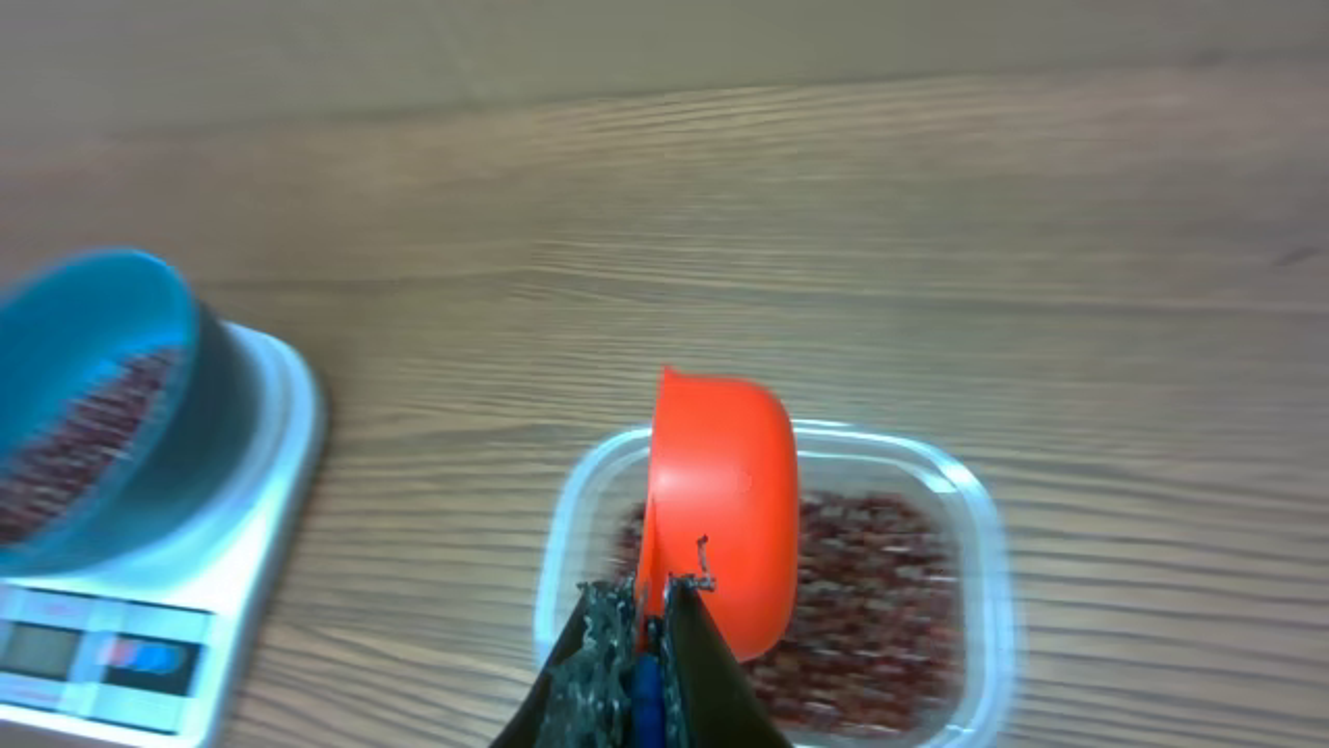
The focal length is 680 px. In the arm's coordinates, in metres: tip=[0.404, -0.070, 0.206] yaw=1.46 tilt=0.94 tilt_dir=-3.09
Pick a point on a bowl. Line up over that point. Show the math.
Bowl: pixel (856, 460)
Where the gripper would land: (774, 697)
Offset right in the picture ≈ 0.041 m
Offset up in the picture ≈ 0.078 m
Picture right, in the arm's axes = (cos(yaw), sin(yaw)) = (cos(1.46), sin(1.46)) = (0.111, 0.994)
Picture up, in the arm's axes = (-sin(yaw), cos(yaw)) = (-0.994, 0.111)
Move = offset right × picture right + offset up × picture up = 0.041 × (0.111, 0.994) + 0.078 × (-0.994, 0.111) = (-0.073, 0.049) m
Goal = tip + move = (0.404, -0.070) + (-0.073, 0.049) = (0.331, -0.021) m
Distance to move = √((-0.073)² + 0.049²) = 0.088 m
Lined up already (within 0.02 m)? 0.088 ≥ 0.02, so no
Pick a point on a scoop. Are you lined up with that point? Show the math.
Scoop: pixel (721, 478)
Where the gripper would land: (774, 697)
Offset right in the picture ≈ 0.007 m, ignoring height (the point only appears left of the landing spot because of the viewpoint)
Offset up in the picture ≈ 0.028 m
Picture right, in the arm's axes = (cos(yaw), sin(yaw)) = (cos(1.46), sin(1.46)) = (0.111, 0.994)
Picture up, in the arm's axes = (-sin(yaw), cos(yaw)) = (-0.994, 0.111)
Move = offset right × picture right + offset up × picture up = 0.007 × (0.111, 0.994) + 0.028 × (-0.994, 0.111) = (-0.027, 0.010) m
Goal = tip + move = (0.404, -0.070) + (-0.027, 0.010) = (0.377, -0.060) m
Distance to move = √((-0.027)² + 0.010²) = 0.029 m
Lined up (within 0.02 m)? 0.029 ≥ 0.02, so no
